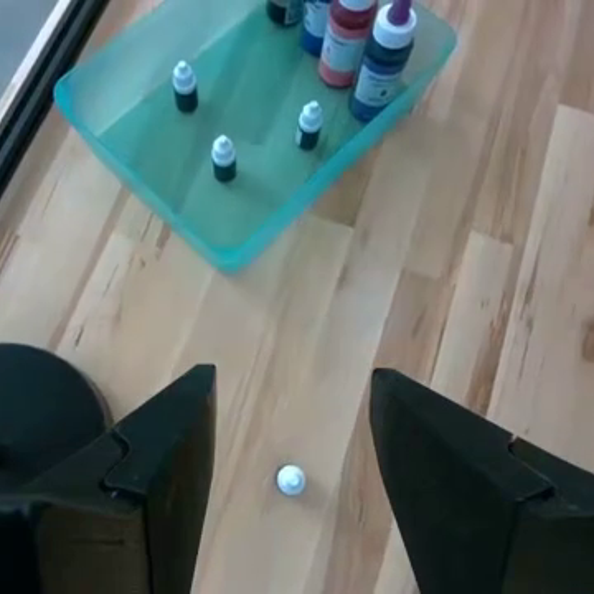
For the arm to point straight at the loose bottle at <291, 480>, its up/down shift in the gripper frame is 7 inches down.
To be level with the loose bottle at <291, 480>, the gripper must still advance 7 inches.
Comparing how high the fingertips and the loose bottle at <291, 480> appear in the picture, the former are higher.
